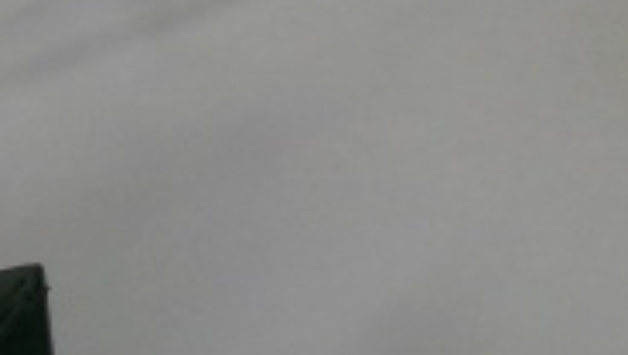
camera range to point (445, 29) (millimetres) = 226
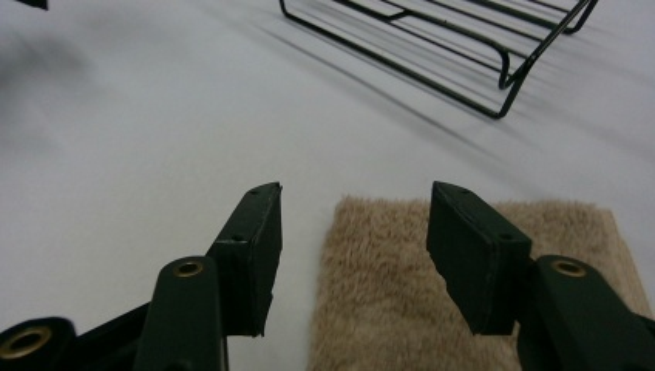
camera range to point (519, 238) (millimetres) = 70
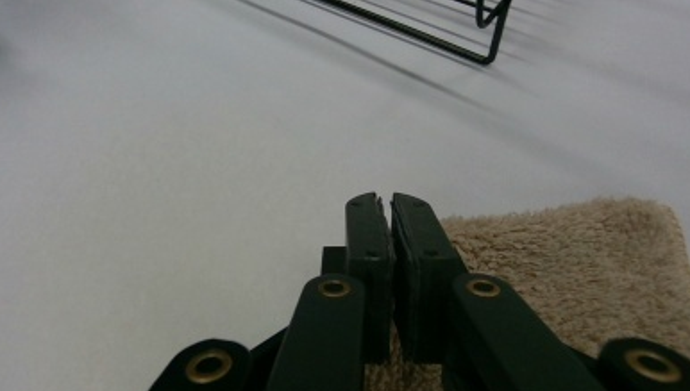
camera range to the beige towel seen at (578, 272) (millimetres) = 115
